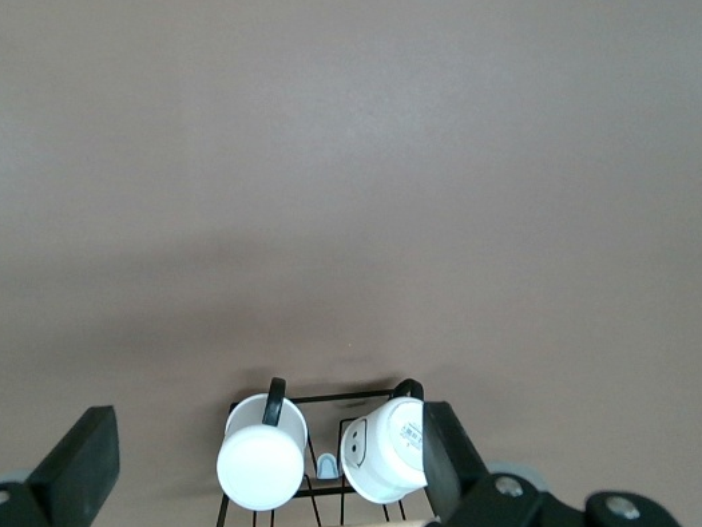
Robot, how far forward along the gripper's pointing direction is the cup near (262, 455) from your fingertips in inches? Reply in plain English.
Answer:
The cup near (262, 455): 12.7 in.
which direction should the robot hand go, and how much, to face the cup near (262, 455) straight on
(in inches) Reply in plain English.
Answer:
You'd go 1.1 in left and 8.1 in down.
